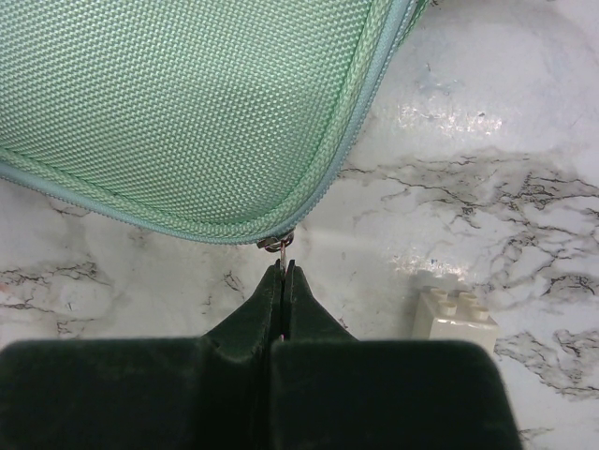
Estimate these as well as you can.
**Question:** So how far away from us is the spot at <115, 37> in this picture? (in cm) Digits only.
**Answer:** 10.0

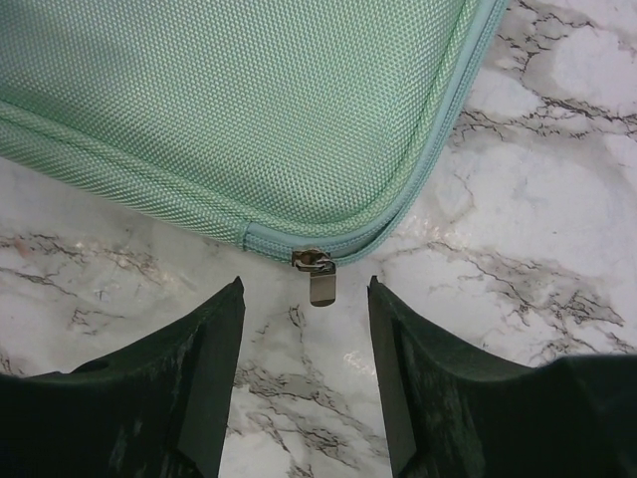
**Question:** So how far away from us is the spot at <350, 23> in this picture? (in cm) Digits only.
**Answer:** 12.8

